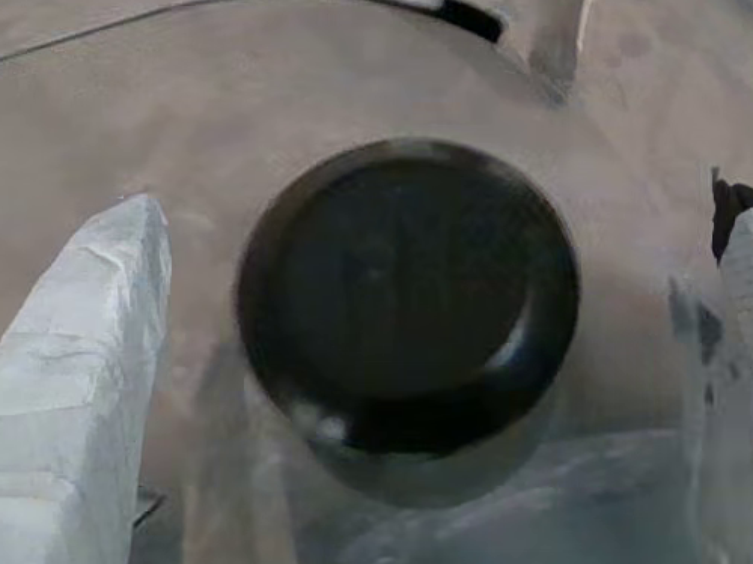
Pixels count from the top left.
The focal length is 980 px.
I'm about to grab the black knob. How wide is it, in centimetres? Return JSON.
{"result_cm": 4.2}
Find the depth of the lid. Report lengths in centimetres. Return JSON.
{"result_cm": 16.9}
